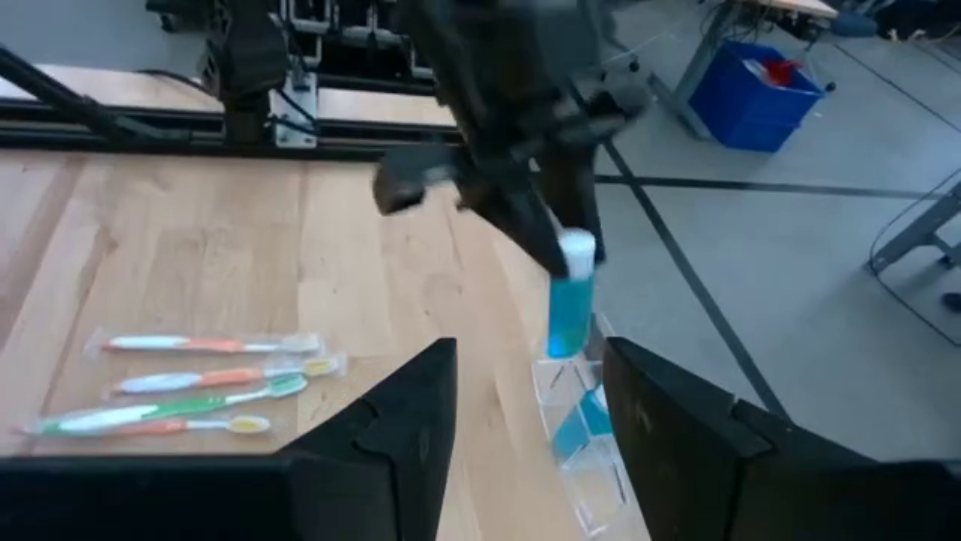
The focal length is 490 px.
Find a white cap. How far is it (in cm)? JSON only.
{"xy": [575, 239], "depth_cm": 28.9}
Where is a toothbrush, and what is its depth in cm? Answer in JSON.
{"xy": [101, 420], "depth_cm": 37.2}
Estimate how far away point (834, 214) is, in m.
2.57
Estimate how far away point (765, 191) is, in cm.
257.3
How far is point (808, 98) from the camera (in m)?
2.62
